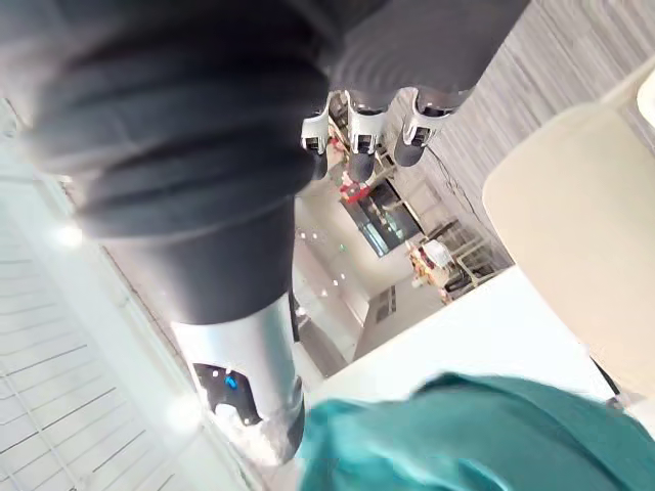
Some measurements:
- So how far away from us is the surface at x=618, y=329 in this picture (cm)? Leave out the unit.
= 41.3
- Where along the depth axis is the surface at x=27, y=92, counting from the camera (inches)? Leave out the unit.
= 1.7
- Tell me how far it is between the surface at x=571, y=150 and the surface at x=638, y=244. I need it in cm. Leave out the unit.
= 14.6
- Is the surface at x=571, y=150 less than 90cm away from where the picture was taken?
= Yep
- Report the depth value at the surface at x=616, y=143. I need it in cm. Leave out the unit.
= 37.7
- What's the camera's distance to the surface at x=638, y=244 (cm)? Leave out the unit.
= 38.9
